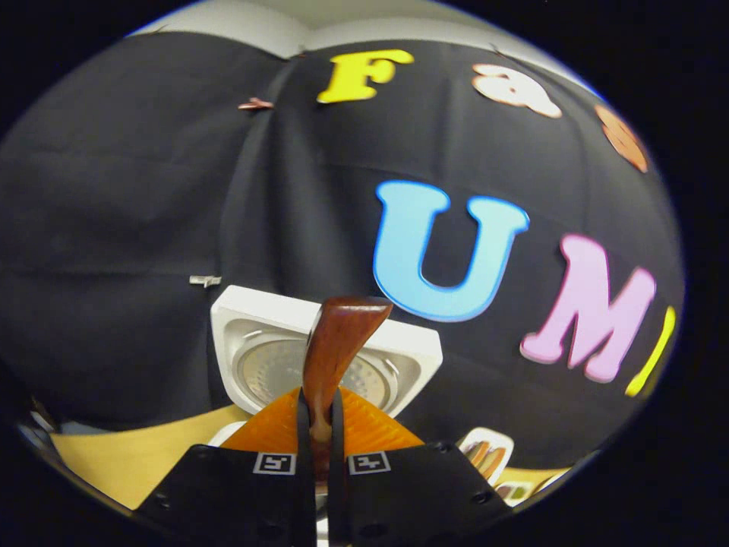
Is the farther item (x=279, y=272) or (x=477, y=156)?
(x=279, y=272)

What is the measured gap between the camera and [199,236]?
59.5 cm

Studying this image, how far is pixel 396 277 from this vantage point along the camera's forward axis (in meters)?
0.532

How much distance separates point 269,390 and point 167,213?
763mm

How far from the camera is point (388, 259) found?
0.534 meters

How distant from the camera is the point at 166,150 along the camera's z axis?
53.8 centimetres

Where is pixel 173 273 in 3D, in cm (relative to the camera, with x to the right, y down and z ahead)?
(-63.0, -0.6, 62.8)

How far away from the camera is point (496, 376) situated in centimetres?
45.3

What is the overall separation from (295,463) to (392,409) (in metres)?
0.203

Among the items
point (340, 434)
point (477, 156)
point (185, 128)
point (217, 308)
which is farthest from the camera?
point (185, 128)

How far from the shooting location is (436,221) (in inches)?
19.38

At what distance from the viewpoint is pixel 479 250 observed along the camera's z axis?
469mm

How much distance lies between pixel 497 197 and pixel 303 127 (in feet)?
1.779

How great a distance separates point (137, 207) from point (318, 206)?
0.652m

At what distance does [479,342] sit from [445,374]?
11.6 centimetres

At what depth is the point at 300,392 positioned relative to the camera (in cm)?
11.7

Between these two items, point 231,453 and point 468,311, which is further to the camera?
point 468,311

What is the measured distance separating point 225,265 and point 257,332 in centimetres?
51.9

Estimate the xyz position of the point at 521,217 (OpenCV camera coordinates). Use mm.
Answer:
(341, -132, 426)

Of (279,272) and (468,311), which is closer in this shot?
(468,311)

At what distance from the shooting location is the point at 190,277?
617 mm

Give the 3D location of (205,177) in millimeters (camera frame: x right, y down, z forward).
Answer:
(-458, -337, 559)

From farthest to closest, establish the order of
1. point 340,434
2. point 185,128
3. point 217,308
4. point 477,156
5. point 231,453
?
point 185,128 → point 477,156 → point 217,308 → point 340,434 → point 231,453
